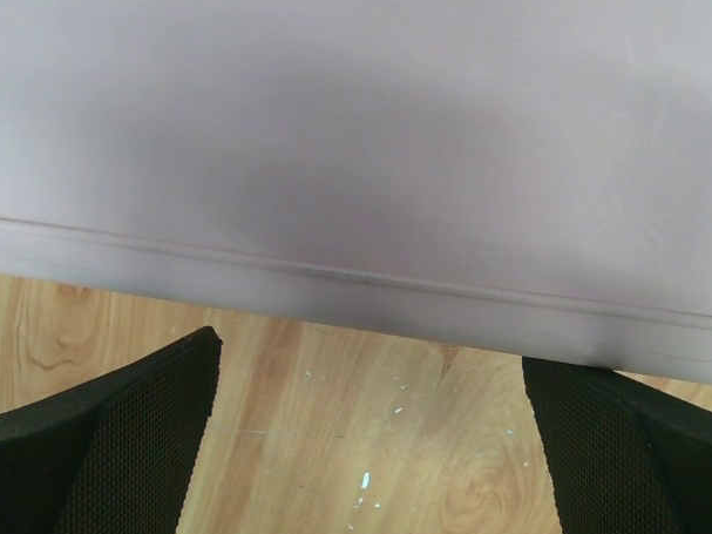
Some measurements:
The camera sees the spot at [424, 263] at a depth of 10 cm.
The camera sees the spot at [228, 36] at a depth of 10 cm.
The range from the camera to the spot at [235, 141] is 11 cm.
